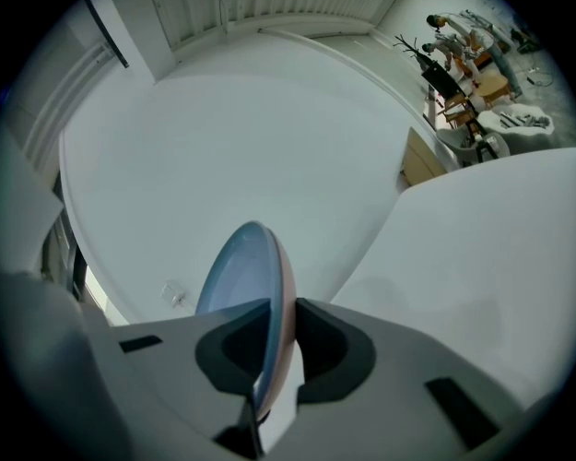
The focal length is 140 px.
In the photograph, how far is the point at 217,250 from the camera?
0.48 metres

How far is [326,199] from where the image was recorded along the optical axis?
0.55 meters

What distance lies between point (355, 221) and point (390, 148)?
53.1 cm

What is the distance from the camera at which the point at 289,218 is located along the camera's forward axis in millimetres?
524

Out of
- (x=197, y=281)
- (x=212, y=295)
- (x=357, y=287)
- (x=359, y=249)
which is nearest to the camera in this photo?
(x=212, y=295)

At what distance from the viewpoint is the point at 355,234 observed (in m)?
0.55

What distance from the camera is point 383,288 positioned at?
28.9 centimetres

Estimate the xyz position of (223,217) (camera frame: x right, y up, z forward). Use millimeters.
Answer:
(-242, 50, 493)

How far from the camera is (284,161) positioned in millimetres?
533

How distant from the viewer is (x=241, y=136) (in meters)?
0.52

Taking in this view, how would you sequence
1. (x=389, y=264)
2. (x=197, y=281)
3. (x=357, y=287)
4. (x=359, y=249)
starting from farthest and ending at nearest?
(x=359, y=249) > (x=197, y=281) > (x=357, y=287) > (x=389, y=264)

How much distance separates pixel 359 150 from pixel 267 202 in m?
0.53

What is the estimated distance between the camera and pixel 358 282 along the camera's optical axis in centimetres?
38.3

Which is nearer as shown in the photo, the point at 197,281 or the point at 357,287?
the point at 357,287

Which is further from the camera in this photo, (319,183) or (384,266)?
(319,183)

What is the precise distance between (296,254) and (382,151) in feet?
2.37

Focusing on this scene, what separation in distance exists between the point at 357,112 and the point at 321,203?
0.64 meters

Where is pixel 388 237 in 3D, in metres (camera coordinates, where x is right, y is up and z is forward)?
(0.314, -0.021, 0.376)

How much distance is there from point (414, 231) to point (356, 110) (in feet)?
2.56

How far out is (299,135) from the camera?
549 millimetres

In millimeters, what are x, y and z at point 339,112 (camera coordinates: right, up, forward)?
(274, 637, 589)

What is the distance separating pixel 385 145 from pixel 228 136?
824 mm

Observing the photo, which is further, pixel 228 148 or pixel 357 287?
pixel 228 148
